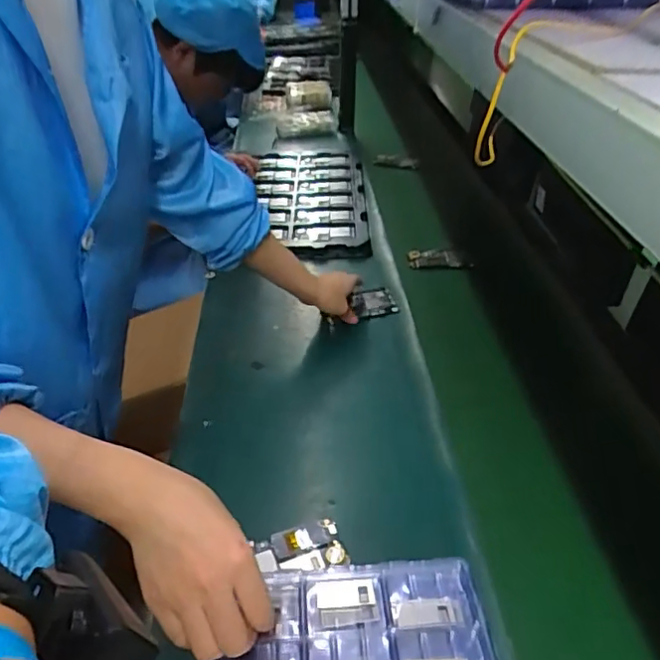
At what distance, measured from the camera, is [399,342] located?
35.76 inches

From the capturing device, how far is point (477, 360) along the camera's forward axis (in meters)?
1.047

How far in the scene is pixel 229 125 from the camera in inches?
80.88

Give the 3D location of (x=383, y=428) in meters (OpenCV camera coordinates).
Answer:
(0.071, 0.132, 0.749)

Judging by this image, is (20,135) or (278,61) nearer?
(20,135)

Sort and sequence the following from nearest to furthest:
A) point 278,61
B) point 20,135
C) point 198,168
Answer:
1. point 20,135
2. point 198,168
3. point 278,61

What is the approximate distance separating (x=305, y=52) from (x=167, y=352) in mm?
1594

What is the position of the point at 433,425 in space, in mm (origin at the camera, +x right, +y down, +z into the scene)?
(139, 129, 754)

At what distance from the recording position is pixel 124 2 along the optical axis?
54.7 centimetres

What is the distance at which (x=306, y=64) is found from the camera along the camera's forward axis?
7.346 ft

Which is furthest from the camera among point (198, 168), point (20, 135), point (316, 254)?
point (316, 254)

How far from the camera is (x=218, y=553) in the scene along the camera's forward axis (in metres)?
0.370

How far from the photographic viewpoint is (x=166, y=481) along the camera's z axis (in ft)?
1.291

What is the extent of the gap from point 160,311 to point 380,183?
23.24 inches

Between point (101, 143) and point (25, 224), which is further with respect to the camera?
point (101, 143)

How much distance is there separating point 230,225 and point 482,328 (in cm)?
53.1

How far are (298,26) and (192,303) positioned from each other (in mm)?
1600

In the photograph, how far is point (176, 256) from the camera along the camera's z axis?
4.086 ft

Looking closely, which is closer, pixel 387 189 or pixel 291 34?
pixel 387 189

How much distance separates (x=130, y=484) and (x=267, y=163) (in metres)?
1.177

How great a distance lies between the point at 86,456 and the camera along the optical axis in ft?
1.255

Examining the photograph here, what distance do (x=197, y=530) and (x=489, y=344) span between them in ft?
2.545

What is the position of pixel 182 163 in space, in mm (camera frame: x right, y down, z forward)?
(-174, -196, 680)
